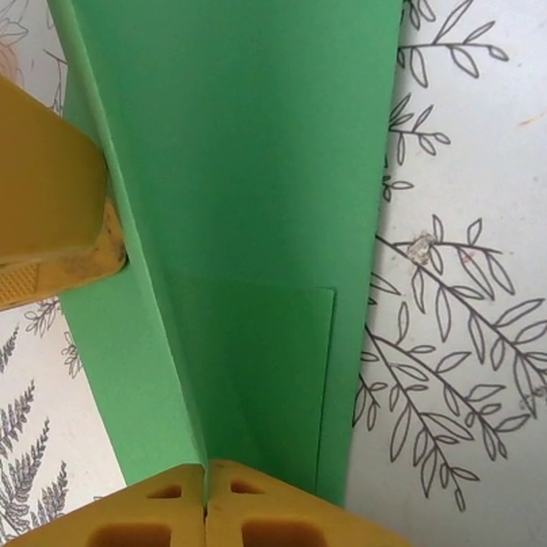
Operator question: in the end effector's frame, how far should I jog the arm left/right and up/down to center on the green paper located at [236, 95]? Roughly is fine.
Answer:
Shift 1 cm right and 6 cm up.
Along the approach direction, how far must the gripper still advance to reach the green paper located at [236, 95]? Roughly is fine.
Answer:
4 cm from the fingertips.
